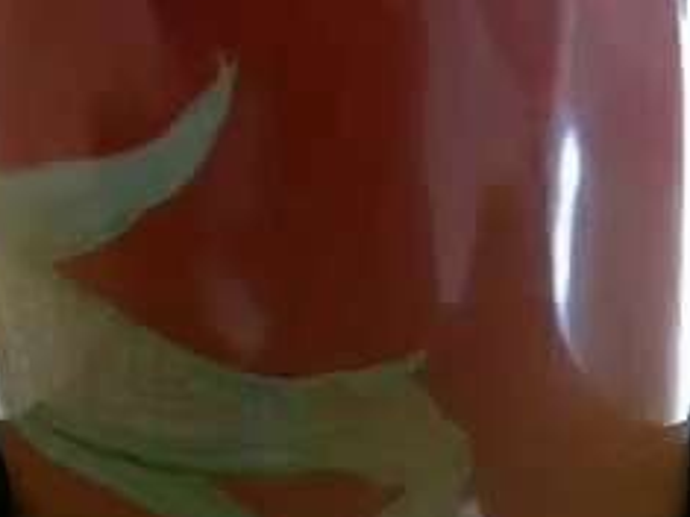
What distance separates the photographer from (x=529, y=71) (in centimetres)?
6.2

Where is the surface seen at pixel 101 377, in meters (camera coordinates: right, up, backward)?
(-0.018, -0.009, -0.070)

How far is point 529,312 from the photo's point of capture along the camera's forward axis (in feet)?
0.218

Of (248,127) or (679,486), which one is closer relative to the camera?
(248,127)

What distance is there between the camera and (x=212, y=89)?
0.062 meters

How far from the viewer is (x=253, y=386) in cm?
6.7

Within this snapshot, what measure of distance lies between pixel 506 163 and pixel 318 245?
0.013 meters

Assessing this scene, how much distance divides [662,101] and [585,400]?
0.071 ft

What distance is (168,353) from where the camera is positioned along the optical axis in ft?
0.223

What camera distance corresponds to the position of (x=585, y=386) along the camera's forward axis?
0.070 m

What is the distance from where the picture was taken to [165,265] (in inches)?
2.61

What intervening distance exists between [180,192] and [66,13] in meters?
0.014

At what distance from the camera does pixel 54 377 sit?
0.072m

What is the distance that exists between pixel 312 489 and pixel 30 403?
24 mm

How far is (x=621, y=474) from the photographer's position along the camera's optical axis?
7.5cm

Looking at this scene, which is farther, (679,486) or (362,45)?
(679,486)

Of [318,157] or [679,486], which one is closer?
[318,157]

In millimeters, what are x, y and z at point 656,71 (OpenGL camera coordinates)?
(21, 13, -67)

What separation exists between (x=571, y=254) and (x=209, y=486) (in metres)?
0.030

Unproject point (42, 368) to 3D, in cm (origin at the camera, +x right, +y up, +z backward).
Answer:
(-2.3, -0.8, -7.3)
